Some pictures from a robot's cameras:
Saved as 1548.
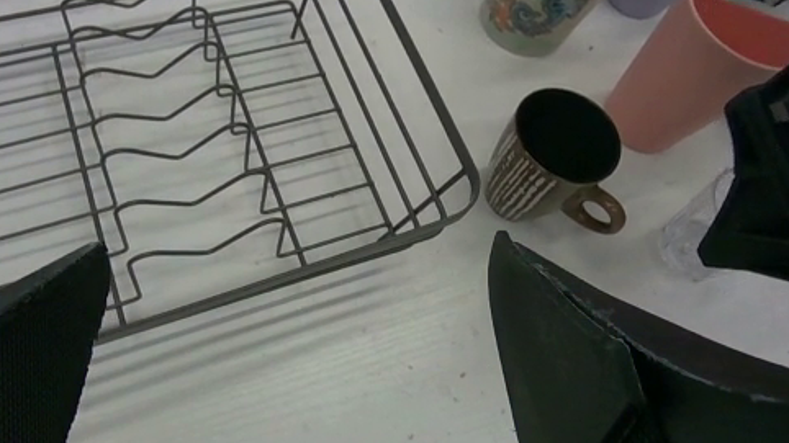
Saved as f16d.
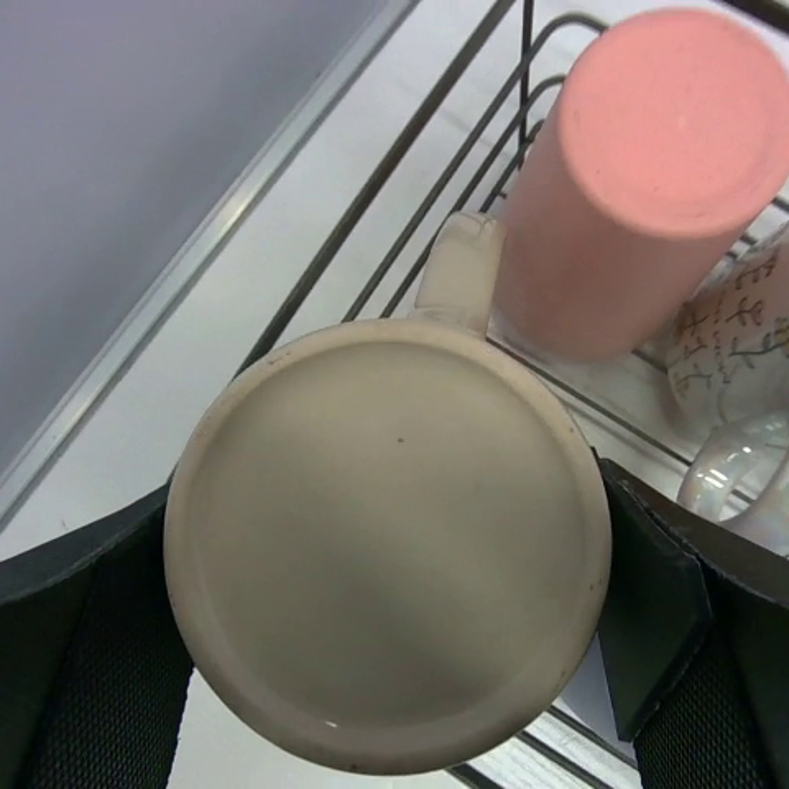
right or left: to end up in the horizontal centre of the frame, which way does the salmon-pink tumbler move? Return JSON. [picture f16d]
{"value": "left"}

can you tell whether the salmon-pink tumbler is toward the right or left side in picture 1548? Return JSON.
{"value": "right"}

